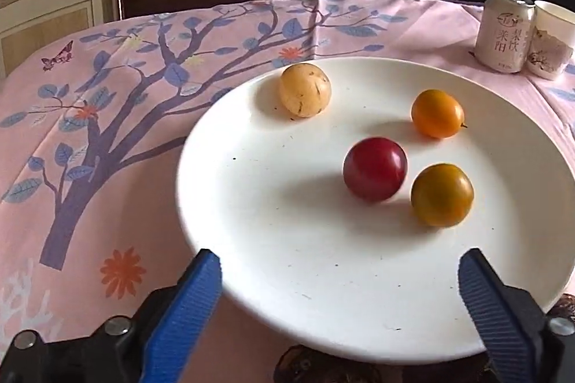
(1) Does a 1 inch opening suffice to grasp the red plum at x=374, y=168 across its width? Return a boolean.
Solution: false
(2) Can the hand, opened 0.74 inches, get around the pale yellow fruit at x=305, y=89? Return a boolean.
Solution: false
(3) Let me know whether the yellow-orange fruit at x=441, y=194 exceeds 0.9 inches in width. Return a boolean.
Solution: true
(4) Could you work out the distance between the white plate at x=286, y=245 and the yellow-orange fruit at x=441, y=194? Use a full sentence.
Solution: The real-world distance between the white plate at x=286, y=245 and the yellow-orange fruit at x=441, y=194 is approximately 3.5 inches.
